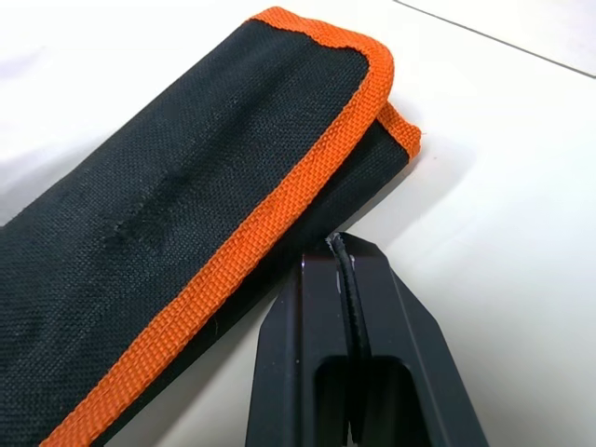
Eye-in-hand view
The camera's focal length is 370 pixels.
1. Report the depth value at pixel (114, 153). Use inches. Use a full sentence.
The image puts pixel (114, 153) at a depth of 4.0 inches.
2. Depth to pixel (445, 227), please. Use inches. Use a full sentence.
The camera is separated from pixel (445, 227) by 3.9 inches.
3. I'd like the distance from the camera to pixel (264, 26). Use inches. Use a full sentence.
The estimated depth of pixel (264, 26) from the camera is 4.6 inches.
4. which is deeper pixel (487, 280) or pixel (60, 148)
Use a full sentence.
Comparing pixel (487, 280) with pixel (60, 148), the object at greater depth is pixel (60, 148).
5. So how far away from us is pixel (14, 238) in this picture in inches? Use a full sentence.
Looking through the camera, pixel (14, 238) is about 3.7 inches away.
